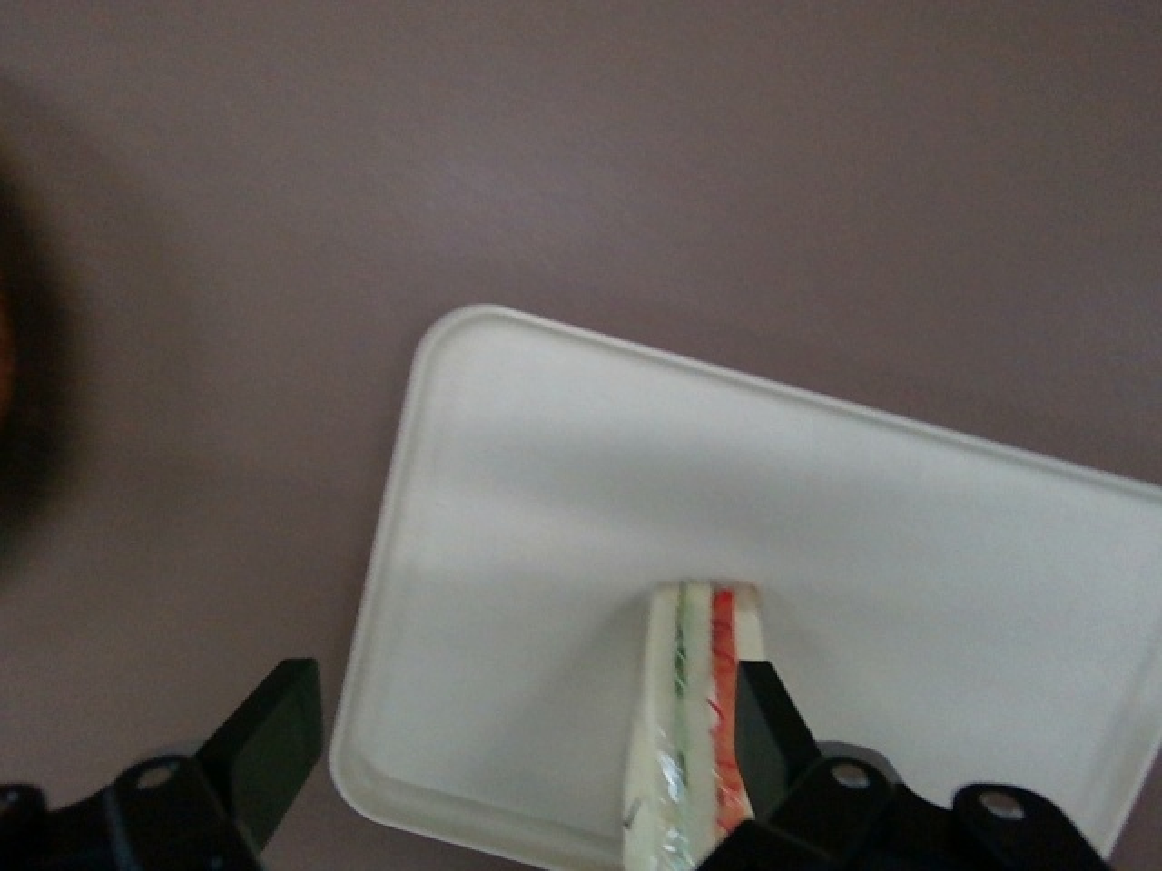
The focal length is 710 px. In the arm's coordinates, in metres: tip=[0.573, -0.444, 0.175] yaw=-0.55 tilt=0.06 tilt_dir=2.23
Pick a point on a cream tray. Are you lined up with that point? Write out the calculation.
Cream tray: at (543, 489)
Spot straight below the gripper: (579, 505)
Error right in the picture ≈ -0.017 m
Error up in the picture ≈ 0.008 m
Picture right, in the arm's axes = (cos(yaw), sin(yaw)) = (cos(-0.55), sin(-0.55)) = (0.853, -0.523)
Picture up, in the arm's axes = (-sin(yaw), cos(yaw)) = (0.523, 0.853)
Move = error right × picture right + error up × picture up = -0.017 × (0.853, -0.523) + 0.008 × (0.523, 0.853) = (-0.010, 0.016) m
Target = tip + move = (0.573, -0.444) + (-0.010, 0.016) = (0.563, -0.428) m
Distance to move = √((-0.010)² + 0.016²) = 0.019 m
Lined up (within 0.02 m)? 0.019 < 0.02, so yes
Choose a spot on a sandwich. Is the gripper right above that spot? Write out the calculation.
Sandwich: at (696, 712)
Spot straight below the gripper: (579, 505)
Error right in the picture ≈ 0.049 m
Error up in the picture ≈ -0.072 m
Picture right, in the arm's axes = (cos(yaw), sin(yaw)) = (cos(-0.55), sin(-0.55)) = (0.853, -0.523)
Picture up, in the arm's axes = (-sin(yaw), cos(yaw)) = (0.523, 0.853)
Move = error right × picture right + error up × picture up = 0.049 × (0.853, -0.523) + (-0.072) × (0.523, 0.853) = (0.004, -0.087) m
Target = tip + move = (0.573, -0.444) + (0.004, -0.087) = (0.577, -0.531) m
Distance to move = √(0.004² + (-0.087)²) = 0.087 m
Lined up (within 0.02 m)? 0.087 ≥ 0.02, so no
